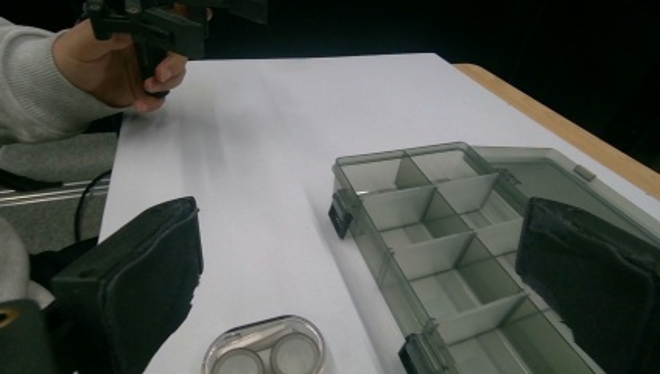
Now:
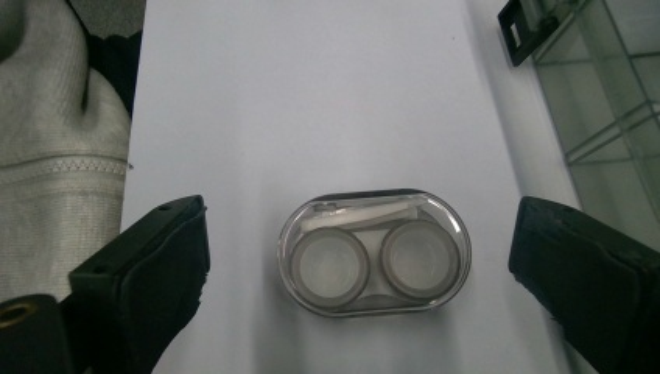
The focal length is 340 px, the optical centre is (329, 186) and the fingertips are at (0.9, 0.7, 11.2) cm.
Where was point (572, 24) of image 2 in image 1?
[358, 217]
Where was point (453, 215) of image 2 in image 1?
[313, 327]
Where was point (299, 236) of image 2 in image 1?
[217, 358]
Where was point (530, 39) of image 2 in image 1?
[343, 224]
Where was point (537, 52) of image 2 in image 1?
[351, 230]
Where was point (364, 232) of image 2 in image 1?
[261, 350]
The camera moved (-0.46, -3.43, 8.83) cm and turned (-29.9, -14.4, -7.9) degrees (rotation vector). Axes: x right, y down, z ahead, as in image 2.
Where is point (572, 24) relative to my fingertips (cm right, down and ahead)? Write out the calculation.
Same point in image 1: (358, 217)
Lens distortion: small
Corrected for the turn = (358, 217) rotated by (29.9, 14.4, 7.9) degrees = (465, 37)
Parallax in x = 465 - 572 = -107 px
Pixels from centre = 465 - 329 = 136 px
Depth = (focal length * move right - pixels from centre * move ahead) / parallax = (340 * (-0.46) - 136 * 8.83) / (-107) = (-156.4 - 1200.88) / (-107) = -1357.28 / (-107) = 12.7 cm
Right of the camera = (x - centre x) * depth / focal length = (572 - 329) * 12.7 / 340 = 9.1 cm
Down from the camera = (y - centre y) * depth / focal length = (24 - 186) * 12.7 / 340 = -6.1 cm
Offset = (right, down, depth) - fingertips = (9.1, -6.1, 12.7) - (0.9, 0.7, 11.2) = (8.2, -6.8, 1.5) cm
Between the fingers? no
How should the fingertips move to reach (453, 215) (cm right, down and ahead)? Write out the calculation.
Same point in image 1: (313, 327)
Lens distortion: small
Corrected for the turn = (313, 327) rotated by (29.9, 14.4, 7.9) degrees = (393, 145)
Parallax in y = 145 - 215 = -70 px
Pixels from centre = 145 - 186 = -41 px
Depth = (focal length * move down - pixels from centre * move ahead) / parallax = (340 * (-3.43) - (-41) * 8.83) / (-70) = (-1166.2 - (-362.03)) / (-70) = -804.17 / (-70) = 11.5 cm
Right of the camera = (x - centre x) * depth / focal length = (453 - 329) * 11.5 / 340 = 4.2 cm
Down from the camera = (y - centre y) * depth / focal length = (215 - 186) * 11.5 / 340 = 1.0 cm
Offset = (right, down, depth) - fingertips = (4.2, 1.0, 11.5) - (0.9, 0.7, 11.2) = (3.3, 0.3, 0.3) cm
Between the fingers? maybe
